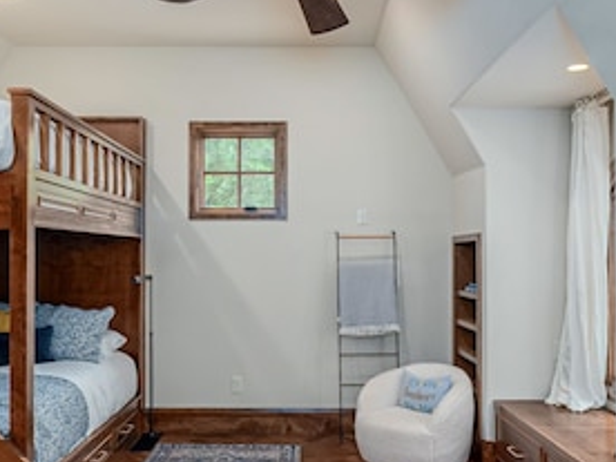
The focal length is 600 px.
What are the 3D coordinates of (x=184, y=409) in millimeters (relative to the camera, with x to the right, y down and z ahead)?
(-946, 1363, 4528)

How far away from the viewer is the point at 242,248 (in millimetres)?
4599

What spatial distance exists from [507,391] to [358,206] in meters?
1.72

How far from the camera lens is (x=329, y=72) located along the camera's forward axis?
4.64m

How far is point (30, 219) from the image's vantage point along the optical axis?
2.67 m

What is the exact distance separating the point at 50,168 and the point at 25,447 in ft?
4.24

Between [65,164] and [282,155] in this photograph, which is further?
[282,155]

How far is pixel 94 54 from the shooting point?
463 centimetres

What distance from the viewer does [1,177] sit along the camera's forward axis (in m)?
2.67

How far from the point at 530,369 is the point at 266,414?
1930mm

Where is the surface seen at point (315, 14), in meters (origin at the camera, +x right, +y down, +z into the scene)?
(0.03, -0.93, 2.65)

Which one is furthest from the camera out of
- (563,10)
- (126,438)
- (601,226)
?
(126,438)

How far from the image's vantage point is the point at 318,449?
4181mm

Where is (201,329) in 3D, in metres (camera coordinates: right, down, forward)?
(-0.81, 0.76, 4.57)

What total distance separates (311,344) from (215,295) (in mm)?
821

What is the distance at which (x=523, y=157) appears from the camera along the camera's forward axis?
12.4 ft

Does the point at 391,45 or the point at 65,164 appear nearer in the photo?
the point at 65,164

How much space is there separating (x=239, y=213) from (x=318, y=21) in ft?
7.00

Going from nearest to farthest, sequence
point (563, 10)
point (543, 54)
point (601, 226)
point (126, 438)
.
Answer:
point (563, 10) < point (543, 54) < point (601, 226) < point (126, 438)

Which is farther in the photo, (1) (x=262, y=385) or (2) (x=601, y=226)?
(1) (x=262, y=385)

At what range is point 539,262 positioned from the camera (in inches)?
148

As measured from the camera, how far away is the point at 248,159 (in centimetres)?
469

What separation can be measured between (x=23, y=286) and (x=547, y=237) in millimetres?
2980
